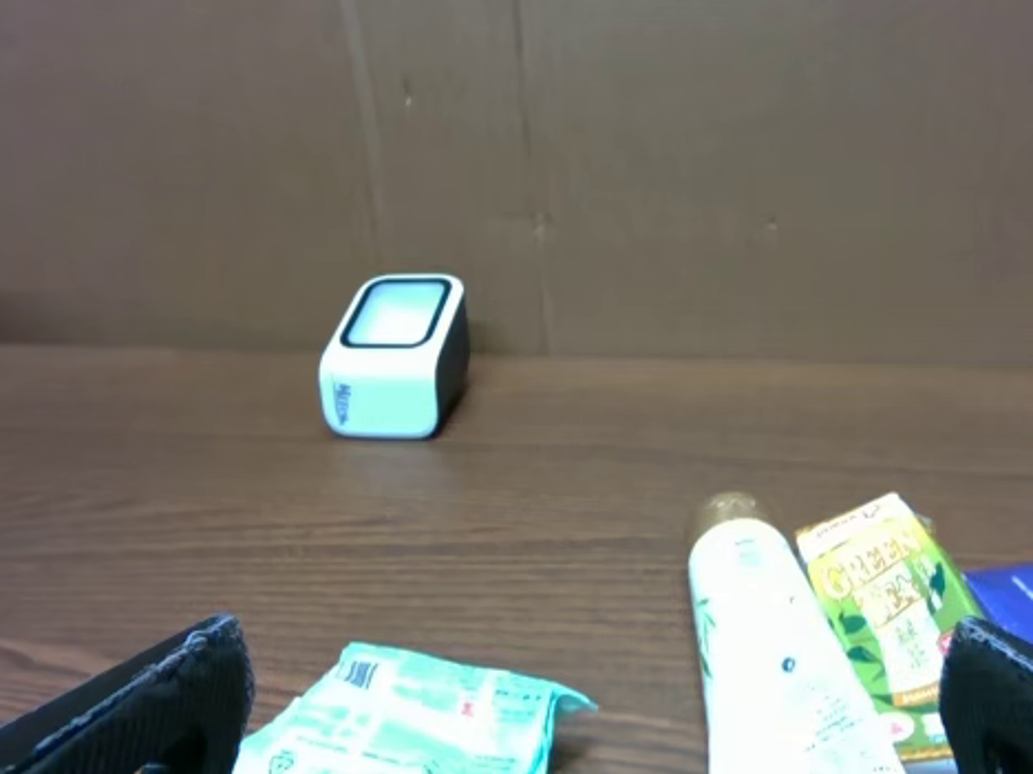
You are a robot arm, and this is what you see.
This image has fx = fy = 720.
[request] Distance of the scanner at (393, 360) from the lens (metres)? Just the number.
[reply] 0.513
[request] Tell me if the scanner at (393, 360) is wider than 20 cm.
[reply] Nope
